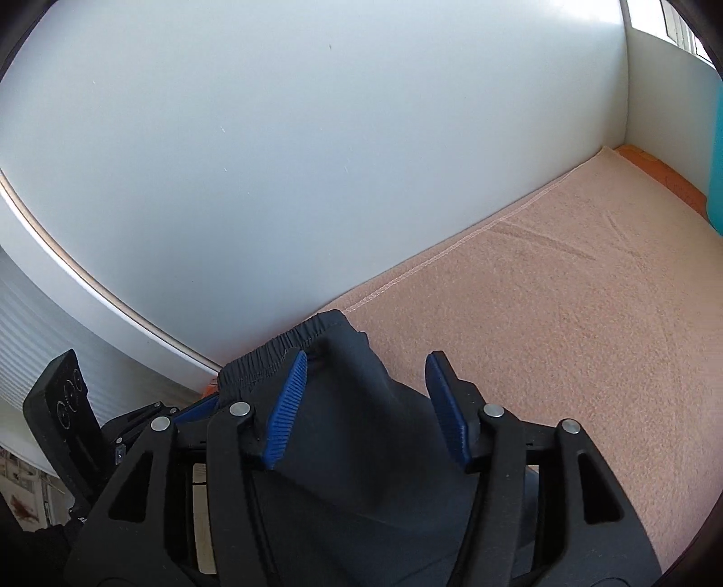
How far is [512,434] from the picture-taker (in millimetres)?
61

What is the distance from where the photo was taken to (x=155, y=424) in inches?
2.37

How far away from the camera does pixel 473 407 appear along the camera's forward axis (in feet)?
0.246

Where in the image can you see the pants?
(343, 451)

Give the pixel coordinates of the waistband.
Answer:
[270, 352]

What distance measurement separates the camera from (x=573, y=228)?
0.547ft

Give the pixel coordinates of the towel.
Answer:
(542,316)

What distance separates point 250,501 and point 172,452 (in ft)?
0.099

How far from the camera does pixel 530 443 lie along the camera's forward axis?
60 mm

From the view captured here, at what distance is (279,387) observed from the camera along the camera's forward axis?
0.287ft

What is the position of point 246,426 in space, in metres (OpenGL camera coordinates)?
(-0.033, -0.040, -0.067)

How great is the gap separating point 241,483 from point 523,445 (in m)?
0.069

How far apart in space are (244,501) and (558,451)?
0.080 m

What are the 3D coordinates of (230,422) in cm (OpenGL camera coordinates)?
(-3.7, -3.8, -6.4)

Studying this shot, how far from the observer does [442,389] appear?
8.9cm

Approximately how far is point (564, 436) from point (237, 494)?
8.6 cm

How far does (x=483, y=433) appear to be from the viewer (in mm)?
66
